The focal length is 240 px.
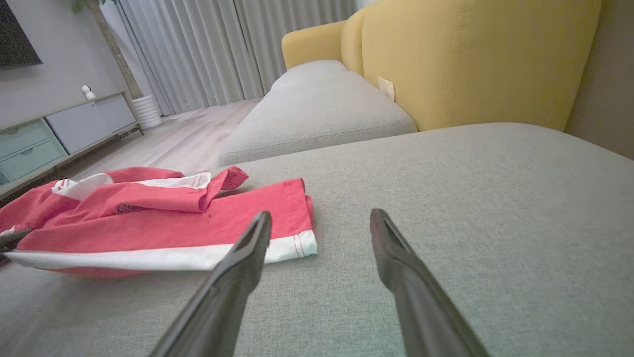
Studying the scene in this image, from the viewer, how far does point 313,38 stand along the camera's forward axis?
2.475m

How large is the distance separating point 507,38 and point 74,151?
2.816 meters

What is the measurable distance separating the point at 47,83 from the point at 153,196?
3.195 meters

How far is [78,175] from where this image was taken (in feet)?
6.361

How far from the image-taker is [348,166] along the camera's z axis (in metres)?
0.339

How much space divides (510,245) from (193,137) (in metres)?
2.512

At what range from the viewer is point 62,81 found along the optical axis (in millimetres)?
2268

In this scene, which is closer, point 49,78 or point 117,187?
point 117,187

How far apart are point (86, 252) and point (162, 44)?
422.5 centimetres

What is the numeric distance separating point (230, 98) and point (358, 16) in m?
2.729

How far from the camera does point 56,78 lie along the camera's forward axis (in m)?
2.204

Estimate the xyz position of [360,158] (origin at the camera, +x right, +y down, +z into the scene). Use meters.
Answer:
(0.063, -0.059, 0.360)

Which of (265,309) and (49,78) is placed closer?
(265,309)

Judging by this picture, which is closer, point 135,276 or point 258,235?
point 258,235

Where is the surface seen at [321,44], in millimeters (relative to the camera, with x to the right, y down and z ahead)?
(40, -1584, 2500)

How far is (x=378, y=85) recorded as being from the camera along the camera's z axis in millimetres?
1098

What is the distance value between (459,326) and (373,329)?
11.4 cm

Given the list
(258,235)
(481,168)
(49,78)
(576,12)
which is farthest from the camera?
(49,78)

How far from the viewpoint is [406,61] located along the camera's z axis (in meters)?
0.694

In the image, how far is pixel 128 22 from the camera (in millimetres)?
3110

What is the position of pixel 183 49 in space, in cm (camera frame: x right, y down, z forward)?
(-185.7, -205.8, 331.8)

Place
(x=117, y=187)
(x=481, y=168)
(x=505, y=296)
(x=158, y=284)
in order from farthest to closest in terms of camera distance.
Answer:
(x=481, y=168) > (x=117, y=187) > (x=158, y=284) > (x=505, y=296)

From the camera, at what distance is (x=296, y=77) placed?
1559 millimetres
